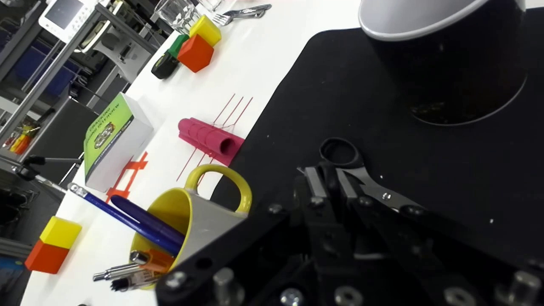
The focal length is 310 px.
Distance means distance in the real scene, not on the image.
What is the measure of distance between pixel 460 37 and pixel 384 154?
0.12m

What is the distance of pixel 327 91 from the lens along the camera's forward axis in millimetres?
356

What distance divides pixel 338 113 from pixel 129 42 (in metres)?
2.17

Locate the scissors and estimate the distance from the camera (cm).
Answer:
(376, 187), 25.5 cm

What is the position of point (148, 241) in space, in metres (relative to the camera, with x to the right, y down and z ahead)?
(-0.110, 0.078, 0.275)

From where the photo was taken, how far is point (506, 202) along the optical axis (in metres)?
0.20

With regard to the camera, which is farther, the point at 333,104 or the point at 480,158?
the point at 333,104

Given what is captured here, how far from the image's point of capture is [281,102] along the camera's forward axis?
1.315ft

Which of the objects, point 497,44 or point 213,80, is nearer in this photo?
point 497,44

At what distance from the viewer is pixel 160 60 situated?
781 millimetres

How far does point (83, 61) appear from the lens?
15.987 feet

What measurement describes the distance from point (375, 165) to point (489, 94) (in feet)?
0.32

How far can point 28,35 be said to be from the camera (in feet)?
7.27

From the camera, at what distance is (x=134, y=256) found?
18.7 cm

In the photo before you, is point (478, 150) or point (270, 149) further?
point (270, 149)

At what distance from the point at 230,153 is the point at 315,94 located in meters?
0.14

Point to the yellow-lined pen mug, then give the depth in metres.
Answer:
(208,223), 0.242 metres

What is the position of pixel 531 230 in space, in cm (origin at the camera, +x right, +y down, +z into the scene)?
(15.4, 4.6, 18.5)

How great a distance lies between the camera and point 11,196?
146.57 inches
